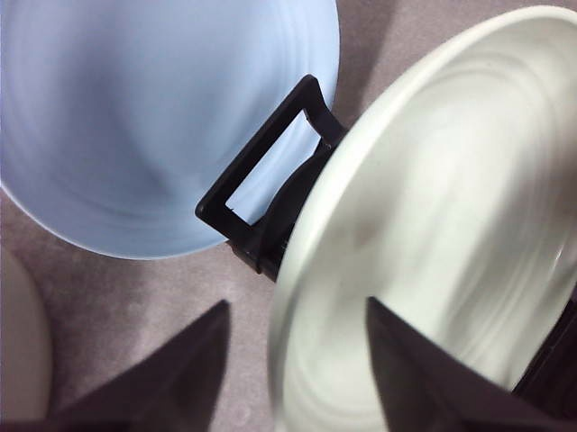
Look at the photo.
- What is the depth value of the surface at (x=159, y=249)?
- About 24.5 cm
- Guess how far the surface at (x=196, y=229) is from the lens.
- About 26.3 cm
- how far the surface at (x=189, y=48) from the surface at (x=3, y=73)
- About 9.0 cm
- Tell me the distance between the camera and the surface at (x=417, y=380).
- About 8.2 cm
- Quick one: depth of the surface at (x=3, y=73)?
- About 16.3 cm
